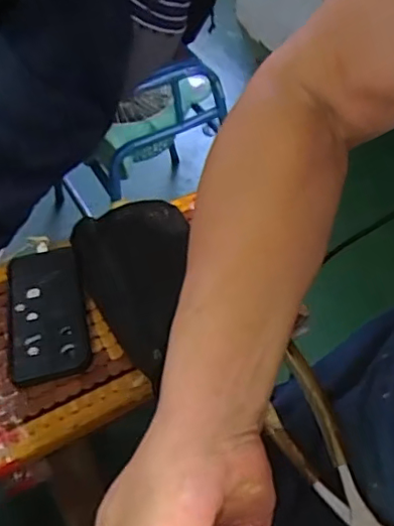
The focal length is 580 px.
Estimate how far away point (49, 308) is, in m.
0.633
